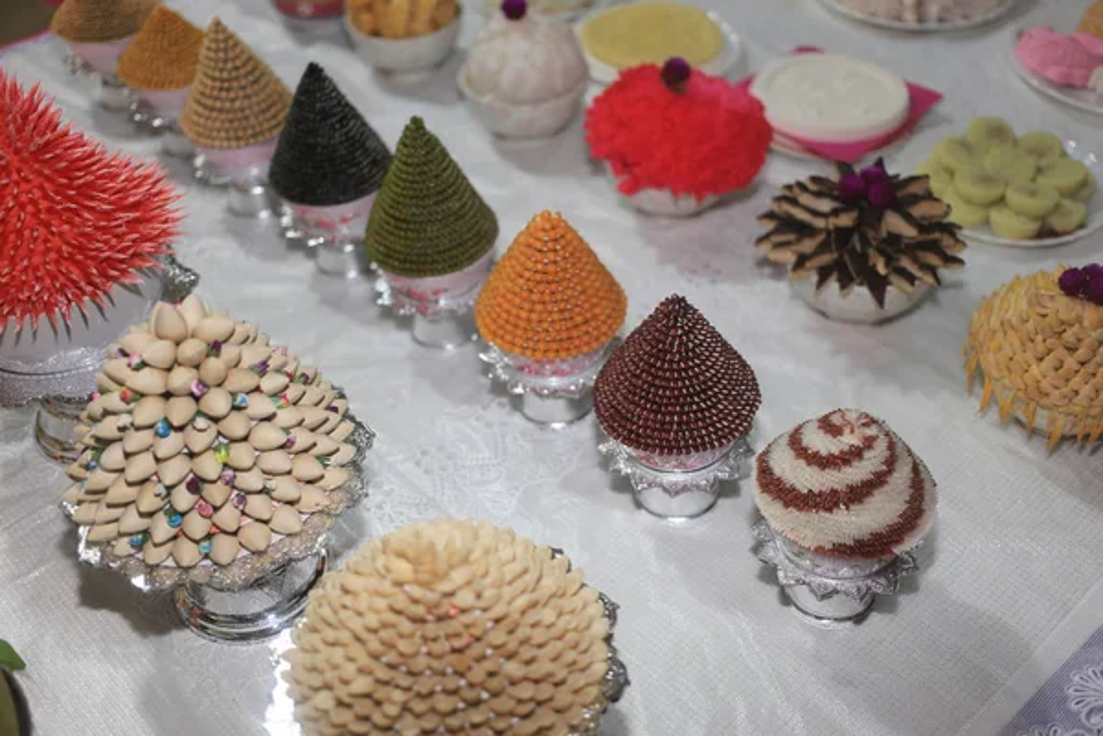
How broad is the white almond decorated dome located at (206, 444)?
0.6 ft
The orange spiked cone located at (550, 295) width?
0.3 ft
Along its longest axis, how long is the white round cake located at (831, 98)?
0.5 ft
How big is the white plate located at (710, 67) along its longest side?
0.5 ft
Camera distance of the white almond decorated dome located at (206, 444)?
3.7 ft
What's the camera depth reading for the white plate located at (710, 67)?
5.4 ft
